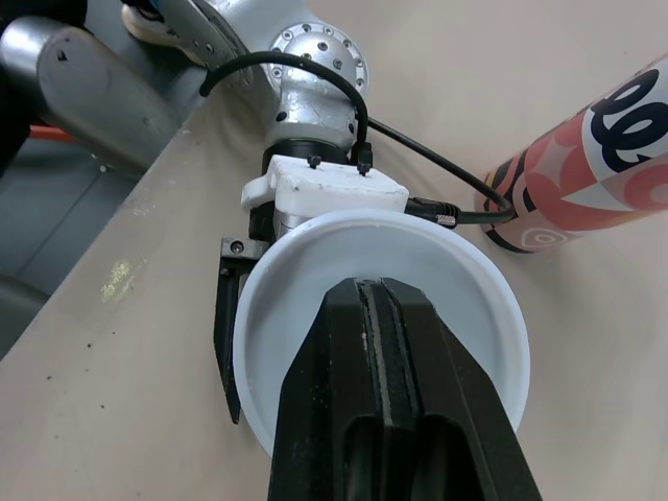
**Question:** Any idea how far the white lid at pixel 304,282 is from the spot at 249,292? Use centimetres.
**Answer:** about 1.5 cm

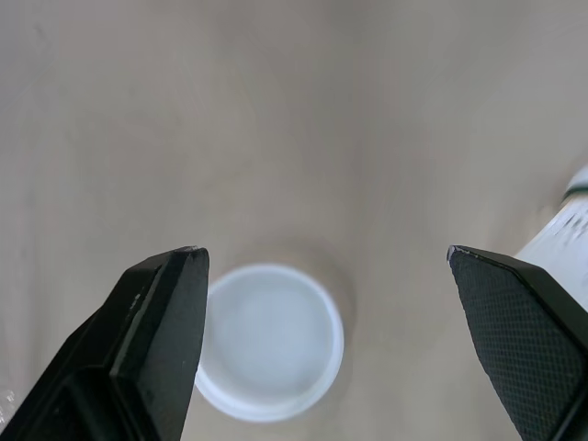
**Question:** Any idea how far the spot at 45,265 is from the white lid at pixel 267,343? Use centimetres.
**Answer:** about 9.9 cm

